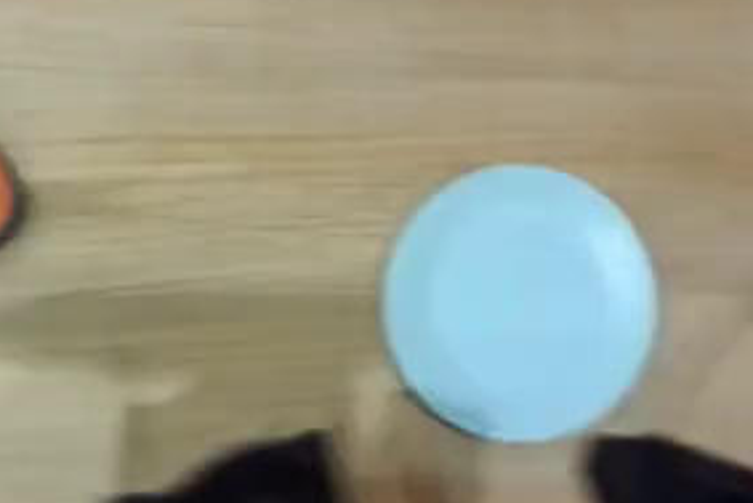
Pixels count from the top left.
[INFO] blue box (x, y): Not in frame
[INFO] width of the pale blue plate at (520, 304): 4.6 in
